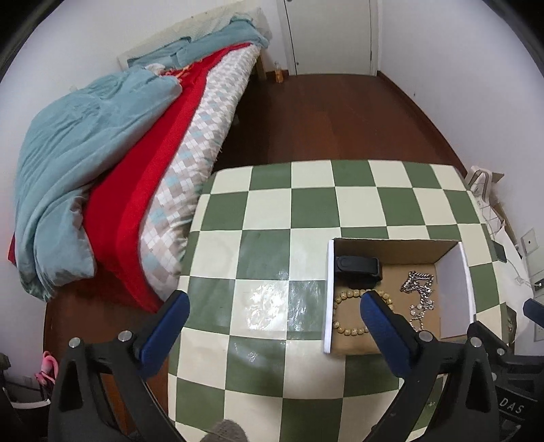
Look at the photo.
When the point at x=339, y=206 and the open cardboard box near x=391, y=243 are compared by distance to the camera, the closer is the open cardboard box near x=391, y=243.
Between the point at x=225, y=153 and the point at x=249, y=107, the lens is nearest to the point at x=225, y=153.
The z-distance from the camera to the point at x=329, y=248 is 213 mm.
